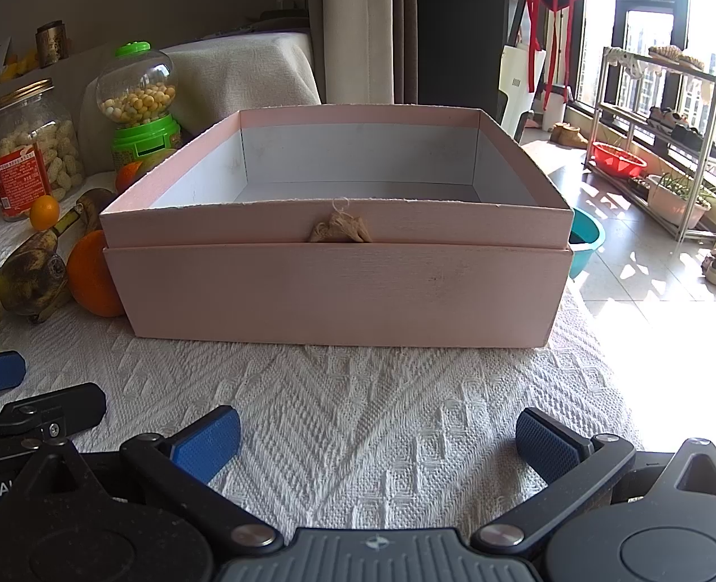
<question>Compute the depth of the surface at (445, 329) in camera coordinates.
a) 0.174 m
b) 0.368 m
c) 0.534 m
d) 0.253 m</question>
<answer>a</answer>
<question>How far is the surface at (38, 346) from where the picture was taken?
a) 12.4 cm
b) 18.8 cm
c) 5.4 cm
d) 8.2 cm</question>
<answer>b</answer>
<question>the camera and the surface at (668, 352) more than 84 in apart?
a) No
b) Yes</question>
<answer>a</answer>
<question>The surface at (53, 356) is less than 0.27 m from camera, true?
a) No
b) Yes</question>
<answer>b</answer>
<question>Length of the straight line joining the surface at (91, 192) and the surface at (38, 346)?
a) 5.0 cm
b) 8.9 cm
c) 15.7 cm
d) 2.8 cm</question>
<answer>c</answer>
